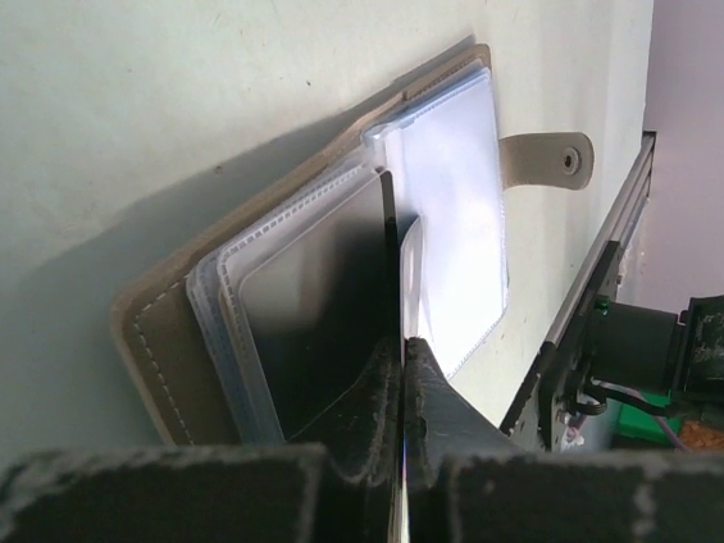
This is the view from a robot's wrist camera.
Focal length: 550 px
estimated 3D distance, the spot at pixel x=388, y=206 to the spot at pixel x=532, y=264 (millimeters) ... 178
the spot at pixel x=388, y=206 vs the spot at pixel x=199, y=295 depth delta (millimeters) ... 44
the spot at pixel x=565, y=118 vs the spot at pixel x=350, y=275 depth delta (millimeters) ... 174
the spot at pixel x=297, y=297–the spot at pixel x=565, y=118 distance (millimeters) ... 246
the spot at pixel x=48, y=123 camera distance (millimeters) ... 84
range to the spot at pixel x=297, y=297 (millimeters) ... 116
